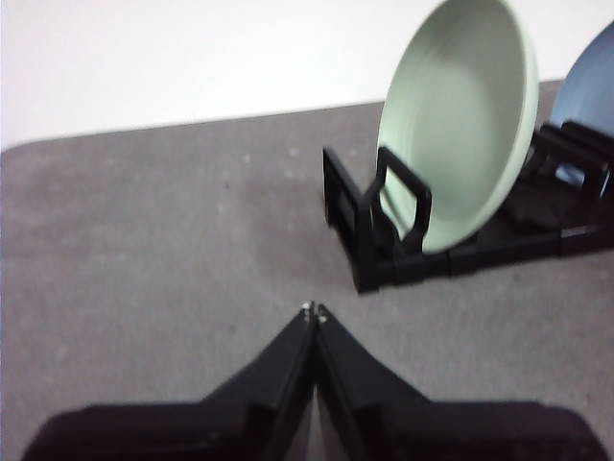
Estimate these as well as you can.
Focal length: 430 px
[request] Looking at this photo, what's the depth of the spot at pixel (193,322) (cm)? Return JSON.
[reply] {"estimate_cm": 31.5}
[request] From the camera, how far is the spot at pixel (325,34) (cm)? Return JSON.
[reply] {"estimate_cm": 70.5}
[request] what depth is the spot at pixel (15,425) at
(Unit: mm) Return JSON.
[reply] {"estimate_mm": 250}
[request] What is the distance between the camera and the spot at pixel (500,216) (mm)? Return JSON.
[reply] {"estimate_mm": 404}
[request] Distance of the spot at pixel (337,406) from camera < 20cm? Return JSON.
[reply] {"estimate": true}
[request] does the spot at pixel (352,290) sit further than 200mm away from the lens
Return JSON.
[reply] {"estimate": true}
